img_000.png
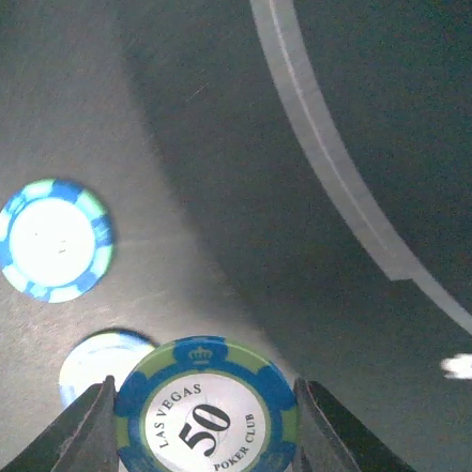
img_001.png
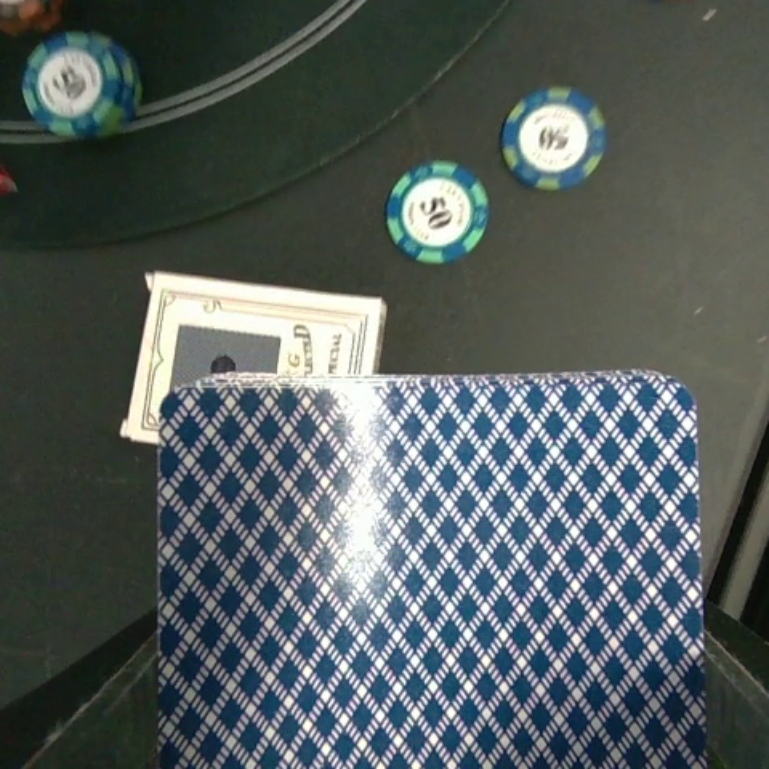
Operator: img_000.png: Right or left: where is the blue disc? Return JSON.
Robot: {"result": "left"}
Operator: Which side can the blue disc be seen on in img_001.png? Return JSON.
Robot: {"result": "right"}
